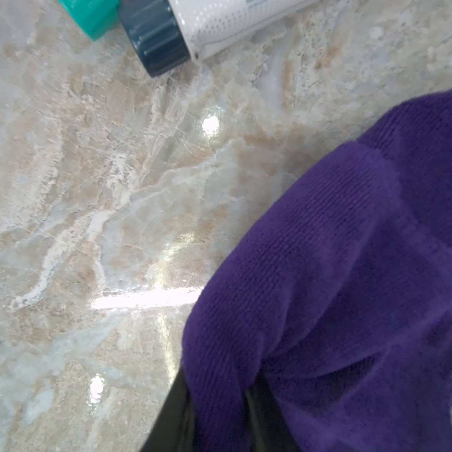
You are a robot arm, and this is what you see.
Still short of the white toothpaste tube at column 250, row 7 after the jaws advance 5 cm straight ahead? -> Yes
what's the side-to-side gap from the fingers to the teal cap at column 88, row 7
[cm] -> 5.5 cm left
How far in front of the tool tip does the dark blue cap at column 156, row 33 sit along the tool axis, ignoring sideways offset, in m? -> Approximately 0.054 m
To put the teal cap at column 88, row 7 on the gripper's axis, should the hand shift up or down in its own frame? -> Up
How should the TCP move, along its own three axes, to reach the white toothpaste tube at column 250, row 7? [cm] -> 0.8 cm right, 11.2 cm up and 6.4 cm forward
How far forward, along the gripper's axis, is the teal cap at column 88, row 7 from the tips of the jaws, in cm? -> Approximately 6.1 cm
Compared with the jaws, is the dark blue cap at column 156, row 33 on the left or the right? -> Left
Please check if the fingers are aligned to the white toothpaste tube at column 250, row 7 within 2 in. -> No
